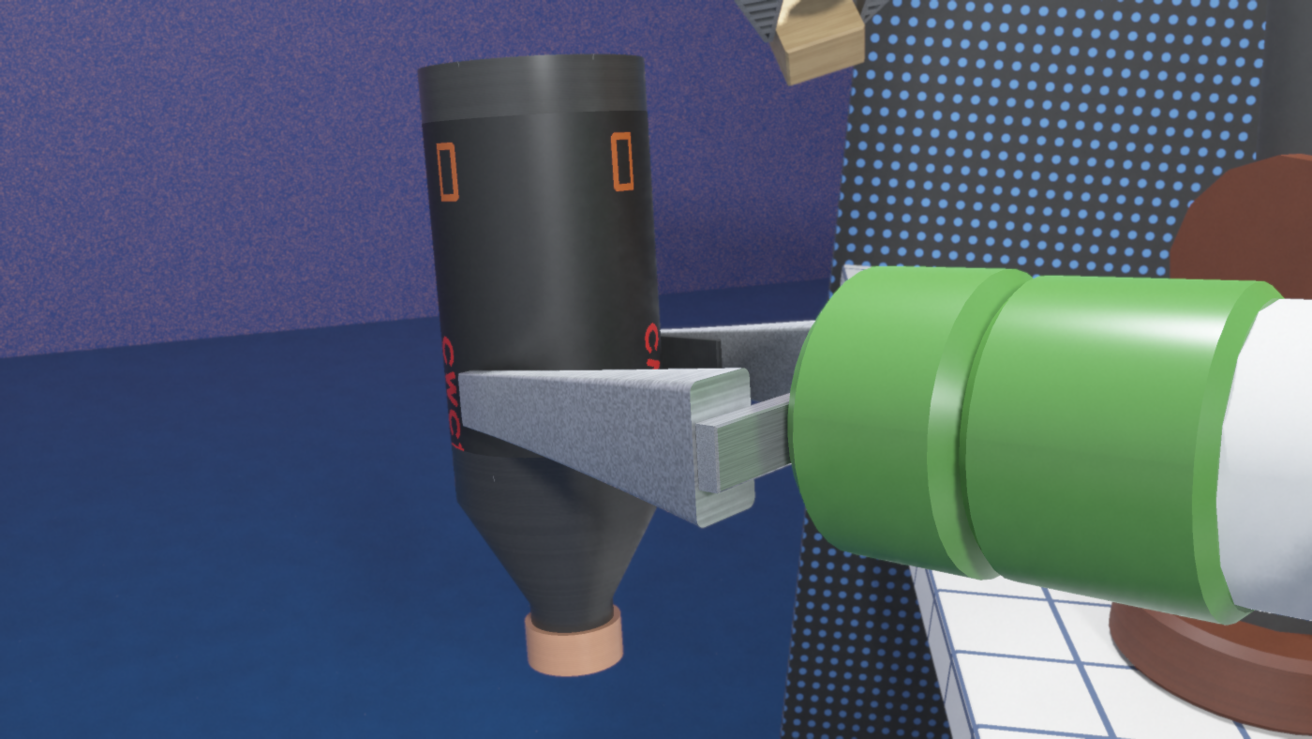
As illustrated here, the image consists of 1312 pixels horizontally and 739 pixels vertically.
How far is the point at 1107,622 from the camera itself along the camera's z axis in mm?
576

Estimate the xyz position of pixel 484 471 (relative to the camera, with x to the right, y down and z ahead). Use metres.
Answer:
(-0.049, 0.029, 0.341)

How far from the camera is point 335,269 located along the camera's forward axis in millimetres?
3122

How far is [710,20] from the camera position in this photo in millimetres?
3458

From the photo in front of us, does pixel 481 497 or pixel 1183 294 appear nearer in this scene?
pixel 1183 294

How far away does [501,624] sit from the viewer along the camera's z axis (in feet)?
5.93

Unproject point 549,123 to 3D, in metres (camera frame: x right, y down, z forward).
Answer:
(-0.028, -0.065, 0.318)

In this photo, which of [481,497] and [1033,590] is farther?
[1033,590]

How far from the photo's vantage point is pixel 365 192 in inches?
122.03

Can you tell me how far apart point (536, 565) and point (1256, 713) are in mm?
328

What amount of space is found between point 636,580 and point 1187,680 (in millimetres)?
1492

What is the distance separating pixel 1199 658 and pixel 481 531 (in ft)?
1.06

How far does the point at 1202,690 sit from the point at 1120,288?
33.7 cm

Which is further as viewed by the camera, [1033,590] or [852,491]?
[1033,590]

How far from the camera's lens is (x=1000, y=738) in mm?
482

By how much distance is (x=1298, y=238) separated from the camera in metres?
0.46

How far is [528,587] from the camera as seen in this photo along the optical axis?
36.0 centimetres
